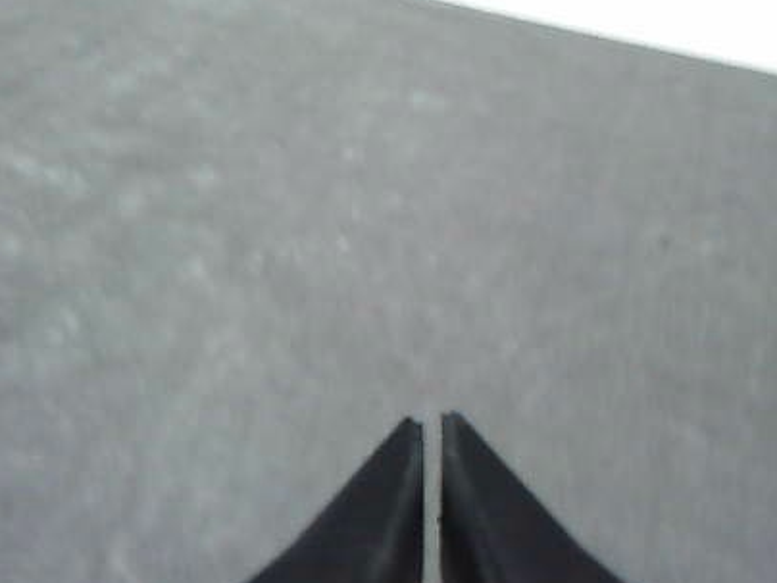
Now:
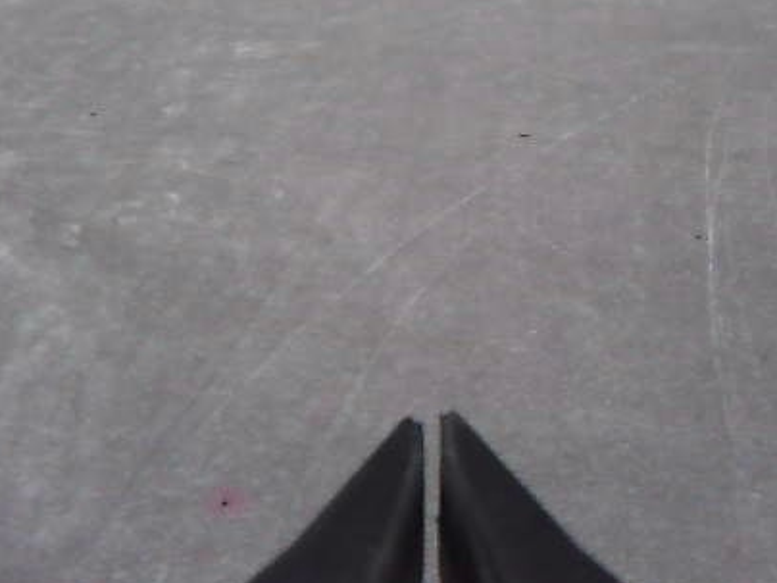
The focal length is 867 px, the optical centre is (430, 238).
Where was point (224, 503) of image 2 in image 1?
hidden
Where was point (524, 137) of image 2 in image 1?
[664, 243]
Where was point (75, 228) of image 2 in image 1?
[259, 257]
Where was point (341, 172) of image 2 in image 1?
[490, 246]
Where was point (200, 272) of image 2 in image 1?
[358, 323]
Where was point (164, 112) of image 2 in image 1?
[343, 154]
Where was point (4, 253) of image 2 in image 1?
[199, 270]
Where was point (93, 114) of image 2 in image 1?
[283, 145]
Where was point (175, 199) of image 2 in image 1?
[345, 245]
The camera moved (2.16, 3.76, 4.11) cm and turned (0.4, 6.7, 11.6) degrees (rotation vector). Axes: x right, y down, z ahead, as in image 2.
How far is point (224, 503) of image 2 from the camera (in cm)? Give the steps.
In image 1: hidden, so can't triangulate
Depth ≈ 25.2 cm
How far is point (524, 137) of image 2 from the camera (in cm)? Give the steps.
In image 1: (664, 243)
Lens distortion: small
With the camera's turn undone = (664, 243) rotated by (-0.4, -6.7, -11.6) degrees = (556, 213)
Disparity in y = 213 - 137 = 76 px
Pixels from centre = 213 - 238 = -25 px
Depth = (focal length · move down - pixels from centre · move ahead) / disparity = (867 · 3.76 - (-25) · 4.11) / 76 = (3259.92 - (-102.75)) / 76 = 3362.67 / 76 = 44.2 cm
